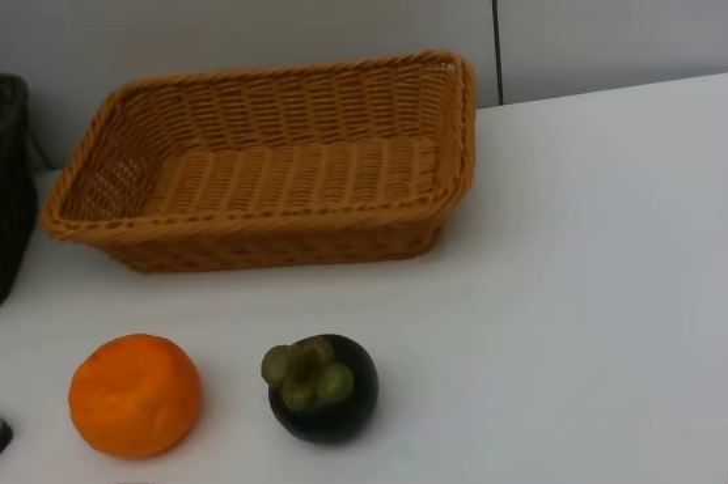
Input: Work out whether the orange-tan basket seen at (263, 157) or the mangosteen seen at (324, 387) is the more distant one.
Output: The farther one is the orange-tan basket.
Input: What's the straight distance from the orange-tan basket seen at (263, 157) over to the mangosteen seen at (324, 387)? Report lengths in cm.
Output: Around 31.5 centimetres, point to point.
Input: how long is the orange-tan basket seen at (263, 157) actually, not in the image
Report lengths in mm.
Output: around 292 millimetres
